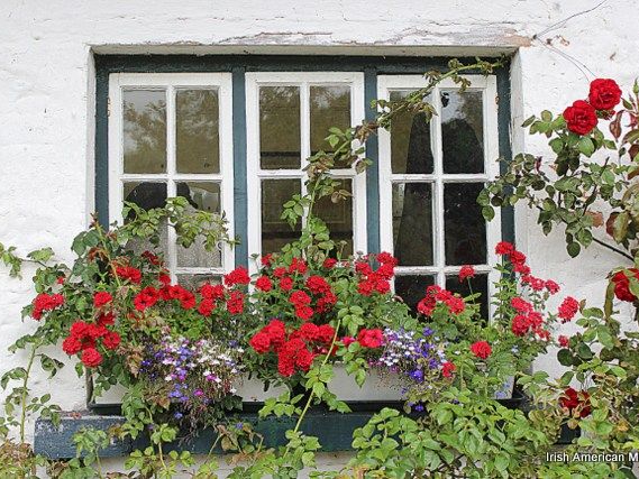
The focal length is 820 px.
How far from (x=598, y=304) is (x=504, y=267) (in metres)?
0.41

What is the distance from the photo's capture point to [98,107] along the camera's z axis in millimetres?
3442

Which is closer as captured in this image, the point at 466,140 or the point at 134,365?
the point at 134,365

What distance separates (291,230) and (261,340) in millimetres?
756

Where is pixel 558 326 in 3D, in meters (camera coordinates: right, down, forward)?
(0.97, 0.36, 3.33)

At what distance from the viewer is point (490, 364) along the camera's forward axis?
10.1 feet

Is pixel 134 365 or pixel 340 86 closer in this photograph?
pixel 134 365

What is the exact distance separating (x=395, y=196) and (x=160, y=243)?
3.39 feet

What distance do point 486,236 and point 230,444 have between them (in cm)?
141

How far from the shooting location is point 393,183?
11.7ft

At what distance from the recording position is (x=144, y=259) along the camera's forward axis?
3.31 metres

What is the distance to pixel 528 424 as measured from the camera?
279 centimetres

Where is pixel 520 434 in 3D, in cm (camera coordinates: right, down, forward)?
(67, 65, 273)

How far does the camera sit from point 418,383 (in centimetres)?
306

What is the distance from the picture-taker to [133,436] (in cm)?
295

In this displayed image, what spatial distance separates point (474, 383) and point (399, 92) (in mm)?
1345

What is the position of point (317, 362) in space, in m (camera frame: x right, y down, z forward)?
(-0.01, 0.45, 2.98)

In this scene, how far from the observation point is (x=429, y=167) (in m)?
3.58

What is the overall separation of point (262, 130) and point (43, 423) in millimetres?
1485

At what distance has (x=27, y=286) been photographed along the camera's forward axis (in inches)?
127

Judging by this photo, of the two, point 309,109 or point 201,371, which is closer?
point 201,371
